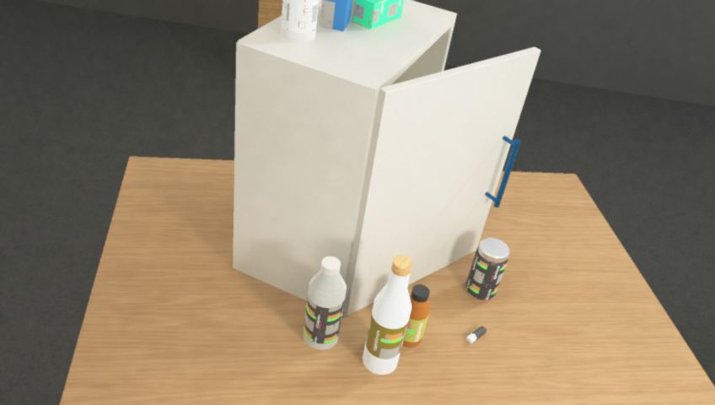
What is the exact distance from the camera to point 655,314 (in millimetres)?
1286

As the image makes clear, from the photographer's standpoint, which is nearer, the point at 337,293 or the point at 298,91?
the point at 298,91

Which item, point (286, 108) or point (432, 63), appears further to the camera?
point (432, 63)

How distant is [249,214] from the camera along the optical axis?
113.9 centimetres

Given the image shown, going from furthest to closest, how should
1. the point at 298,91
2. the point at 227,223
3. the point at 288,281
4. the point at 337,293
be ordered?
the point at 227,223 > the point at 288,281 > the point at 337,293 > the point at 298,91

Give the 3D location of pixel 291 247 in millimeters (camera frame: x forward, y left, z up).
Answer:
(1137, 117, -80)

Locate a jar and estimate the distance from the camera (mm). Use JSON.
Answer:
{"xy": [487, 268], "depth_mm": 1199}

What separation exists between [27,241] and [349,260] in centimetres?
171.2

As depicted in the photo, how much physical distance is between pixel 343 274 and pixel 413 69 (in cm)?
42.6

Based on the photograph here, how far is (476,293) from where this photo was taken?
124.1 cm

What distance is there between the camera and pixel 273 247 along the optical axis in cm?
115.7

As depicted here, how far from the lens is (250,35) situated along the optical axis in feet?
3.233

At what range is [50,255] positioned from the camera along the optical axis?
2.298 m

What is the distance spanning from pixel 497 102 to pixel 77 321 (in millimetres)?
1607

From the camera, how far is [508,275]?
1.321m

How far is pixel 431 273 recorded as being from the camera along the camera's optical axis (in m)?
1.295

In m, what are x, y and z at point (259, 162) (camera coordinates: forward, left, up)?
(1.064, 0.162, 0.066)

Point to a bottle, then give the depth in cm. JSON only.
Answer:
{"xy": [389, 320], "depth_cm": 100.2}

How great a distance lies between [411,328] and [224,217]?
0.482 metres
